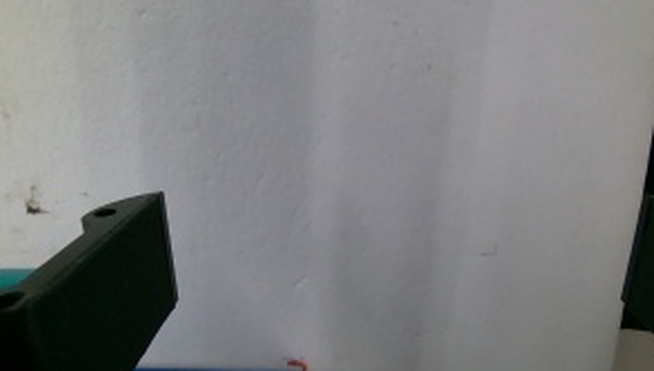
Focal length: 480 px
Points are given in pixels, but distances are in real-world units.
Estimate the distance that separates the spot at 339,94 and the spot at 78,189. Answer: 0.12 m
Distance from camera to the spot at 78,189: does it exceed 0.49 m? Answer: Nope
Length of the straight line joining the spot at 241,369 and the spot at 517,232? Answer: 0.14 m
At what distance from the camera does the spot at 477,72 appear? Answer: 0.19 m
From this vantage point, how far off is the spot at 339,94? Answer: 0.19 m
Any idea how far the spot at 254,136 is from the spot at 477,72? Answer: 0.09 m
